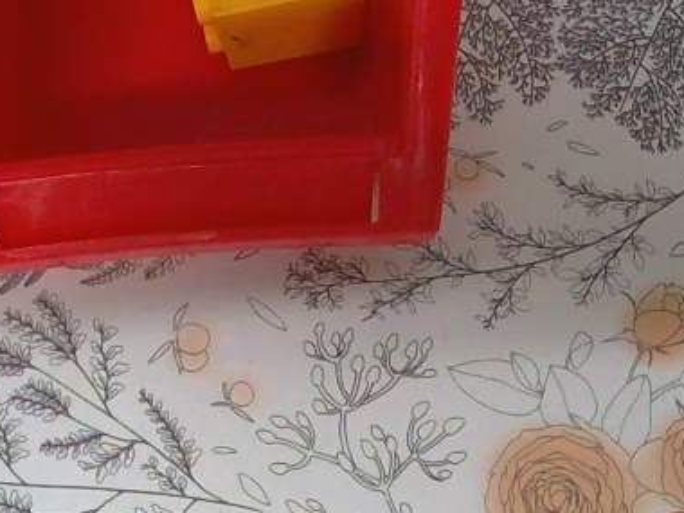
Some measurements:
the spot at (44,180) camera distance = 15 cm
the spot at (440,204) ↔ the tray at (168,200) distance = 6 cm
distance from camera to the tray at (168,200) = 16 cm
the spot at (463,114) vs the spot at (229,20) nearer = the spot at (229,20)
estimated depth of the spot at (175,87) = 20 cm
